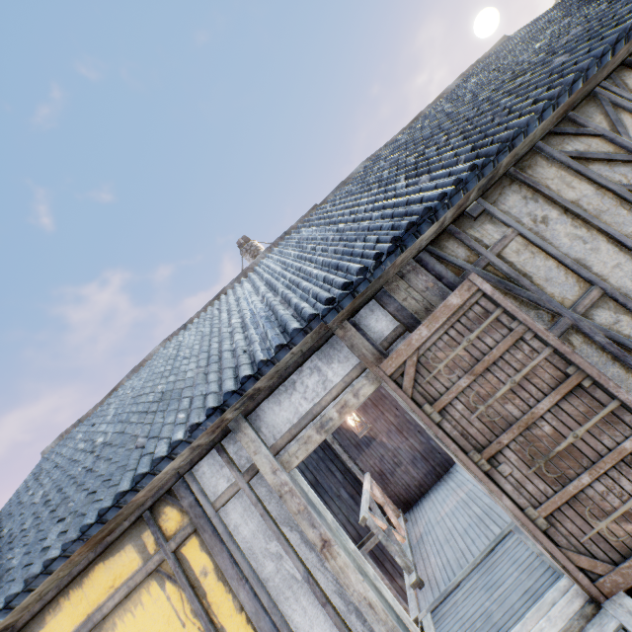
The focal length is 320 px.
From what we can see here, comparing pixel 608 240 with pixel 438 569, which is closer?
pixel 608 240

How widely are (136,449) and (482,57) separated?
9.96 meters

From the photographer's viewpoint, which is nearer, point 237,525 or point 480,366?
point 480,366

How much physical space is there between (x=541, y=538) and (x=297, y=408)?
83.5 inches

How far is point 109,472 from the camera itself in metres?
3.00

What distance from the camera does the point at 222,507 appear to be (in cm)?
294

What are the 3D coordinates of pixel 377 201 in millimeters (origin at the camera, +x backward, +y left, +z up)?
(-3953, -772, 1427)

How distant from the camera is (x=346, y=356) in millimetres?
3107

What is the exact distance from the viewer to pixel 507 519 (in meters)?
4.03

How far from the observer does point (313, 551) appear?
8.88ft

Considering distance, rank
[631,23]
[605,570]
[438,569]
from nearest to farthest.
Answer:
[605,570] → [631,23] → [438,569]

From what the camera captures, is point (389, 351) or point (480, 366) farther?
point (389, 351)

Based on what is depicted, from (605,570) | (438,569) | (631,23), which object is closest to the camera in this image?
(605,570)

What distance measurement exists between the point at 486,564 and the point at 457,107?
6506 mm

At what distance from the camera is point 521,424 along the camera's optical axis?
245 cm

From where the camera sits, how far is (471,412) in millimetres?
2578

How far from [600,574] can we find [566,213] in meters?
2.97

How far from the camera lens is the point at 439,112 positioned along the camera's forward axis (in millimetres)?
5801

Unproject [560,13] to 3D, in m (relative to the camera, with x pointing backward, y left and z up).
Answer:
(-5.17, -4.00, 4.95)

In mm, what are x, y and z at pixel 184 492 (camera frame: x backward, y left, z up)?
(-3006, 1254, -1677)

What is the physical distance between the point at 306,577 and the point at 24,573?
231cm

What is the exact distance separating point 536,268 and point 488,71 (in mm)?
4953

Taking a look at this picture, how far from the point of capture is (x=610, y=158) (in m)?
3.12
